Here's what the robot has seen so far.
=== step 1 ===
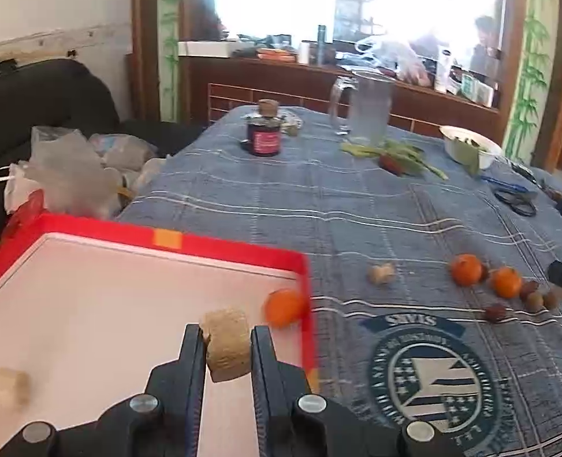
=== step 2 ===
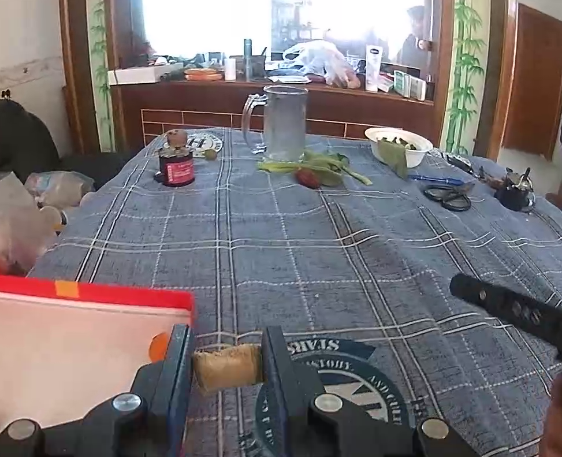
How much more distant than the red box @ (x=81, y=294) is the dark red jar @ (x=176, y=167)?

0.258 meters

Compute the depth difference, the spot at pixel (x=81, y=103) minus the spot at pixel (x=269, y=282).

0.977 meters

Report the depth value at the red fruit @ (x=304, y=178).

0.581 meters

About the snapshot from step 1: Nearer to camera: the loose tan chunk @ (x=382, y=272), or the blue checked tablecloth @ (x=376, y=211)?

the loose tan chunk

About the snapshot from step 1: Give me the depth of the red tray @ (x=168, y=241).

0.308 meters

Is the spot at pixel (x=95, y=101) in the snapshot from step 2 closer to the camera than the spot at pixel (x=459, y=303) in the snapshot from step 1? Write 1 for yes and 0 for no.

0

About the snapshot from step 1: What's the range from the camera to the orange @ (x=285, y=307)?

0.255 meters

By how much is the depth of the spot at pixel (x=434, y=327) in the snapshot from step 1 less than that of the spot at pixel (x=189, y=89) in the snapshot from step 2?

0.886 meters

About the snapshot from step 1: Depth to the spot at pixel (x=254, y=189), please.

0.471 meters

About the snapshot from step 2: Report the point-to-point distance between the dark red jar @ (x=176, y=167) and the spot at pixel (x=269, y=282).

0.283 meters

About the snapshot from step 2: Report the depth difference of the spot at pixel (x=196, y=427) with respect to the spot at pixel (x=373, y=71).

-0.880 meters

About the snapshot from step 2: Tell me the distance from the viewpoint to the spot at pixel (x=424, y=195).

0.598 meters

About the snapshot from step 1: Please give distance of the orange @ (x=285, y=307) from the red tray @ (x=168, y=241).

0.125 meters

